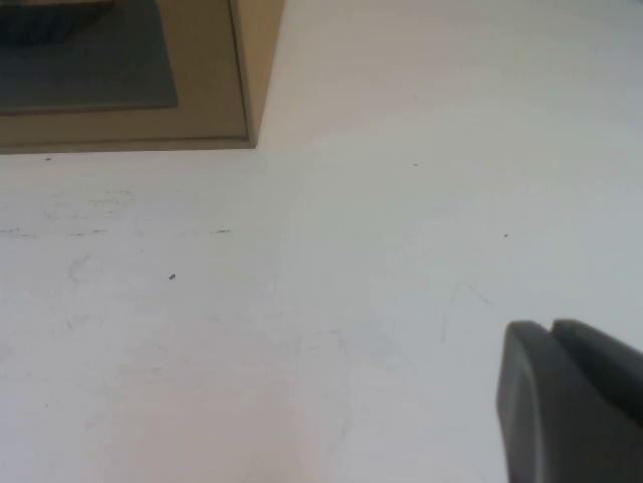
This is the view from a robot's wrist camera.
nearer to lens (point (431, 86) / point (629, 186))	point (629, 186)
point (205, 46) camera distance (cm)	37
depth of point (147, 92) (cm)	40
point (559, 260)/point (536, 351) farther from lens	point (559, 260)
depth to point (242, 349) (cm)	29
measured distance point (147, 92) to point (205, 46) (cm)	5
